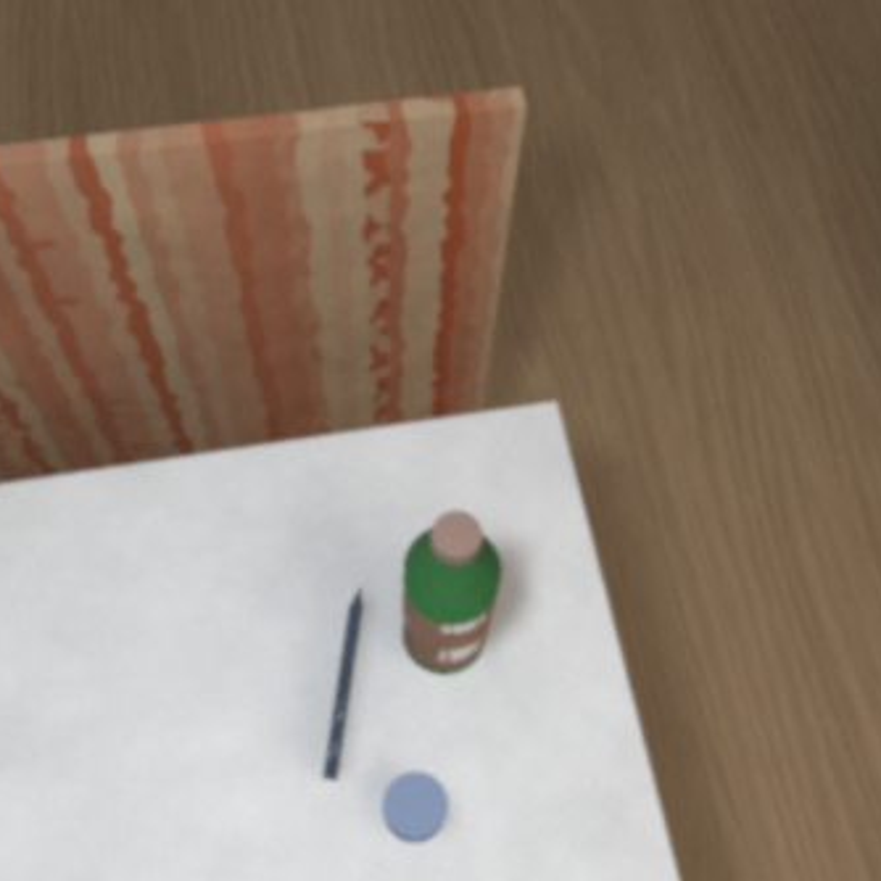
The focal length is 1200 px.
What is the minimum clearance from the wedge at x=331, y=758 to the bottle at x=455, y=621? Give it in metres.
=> 0.03
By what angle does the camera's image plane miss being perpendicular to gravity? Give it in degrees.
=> 27
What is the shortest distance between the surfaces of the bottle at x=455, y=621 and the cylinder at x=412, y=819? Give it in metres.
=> 0.08
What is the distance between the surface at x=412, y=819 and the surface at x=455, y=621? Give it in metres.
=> 0.15
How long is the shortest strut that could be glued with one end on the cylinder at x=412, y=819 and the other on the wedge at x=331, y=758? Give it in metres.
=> 0.04
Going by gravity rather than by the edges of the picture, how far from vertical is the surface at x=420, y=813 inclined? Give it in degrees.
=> 90
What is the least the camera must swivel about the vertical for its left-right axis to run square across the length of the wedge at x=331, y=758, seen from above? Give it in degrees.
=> 2
